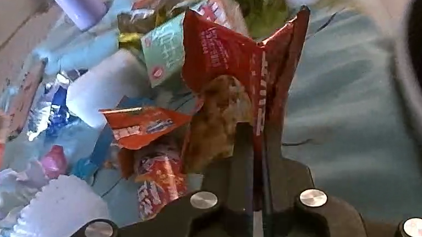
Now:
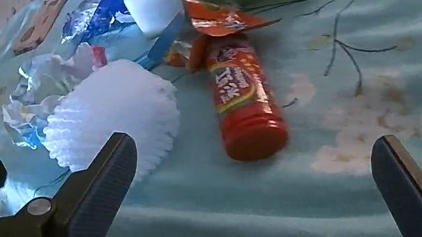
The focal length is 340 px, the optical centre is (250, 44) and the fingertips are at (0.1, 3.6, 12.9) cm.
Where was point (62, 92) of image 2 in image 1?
[24, 203]
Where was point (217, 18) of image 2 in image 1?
[140, 122]
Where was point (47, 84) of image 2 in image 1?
[8, 199]
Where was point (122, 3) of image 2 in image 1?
[67, 104]
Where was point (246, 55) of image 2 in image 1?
[162, 165]
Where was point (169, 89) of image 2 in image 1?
[100, 205]
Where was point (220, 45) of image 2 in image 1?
[141, 155]
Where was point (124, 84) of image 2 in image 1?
[64, 206]
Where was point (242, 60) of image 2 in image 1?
[158, 172]
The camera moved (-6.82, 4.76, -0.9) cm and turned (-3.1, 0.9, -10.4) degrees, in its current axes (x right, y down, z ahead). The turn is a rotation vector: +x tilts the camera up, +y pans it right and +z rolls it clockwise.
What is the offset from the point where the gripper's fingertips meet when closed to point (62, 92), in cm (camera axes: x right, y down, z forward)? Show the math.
In image 1: (24, 203)
Lens distortion: too large to triangulate
Estimated depth ≈ 21.2 cm
Right of the camera ≈ -13.3 cm
Down from the camera ≈ 3.4 cm
From the fingertips = (right, down, depth) - fingertips = (-13.3, 3.4, 21.2) - (0.1, 3.6, 12.9) = (-13.4, -0.2, 8.3) cm
Between the fingers? no
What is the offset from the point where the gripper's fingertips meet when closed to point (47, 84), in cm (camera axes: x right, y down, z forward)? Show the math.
In image 1: (8, 199)
Lens distortion: too large to triangulate
Estimated depth ≈ 21.1 cm
Right of the camera ≈ -14.6 cm
Down from the camera ≈ 2.8 cm
From the fingertips = (right, down, depth) - fingertips = (-14.6, 2.8, 21.1) - (0.1, 3.6, 12.9) = (-14.7, -0.8, 8.2) cm
Between the fingers? no
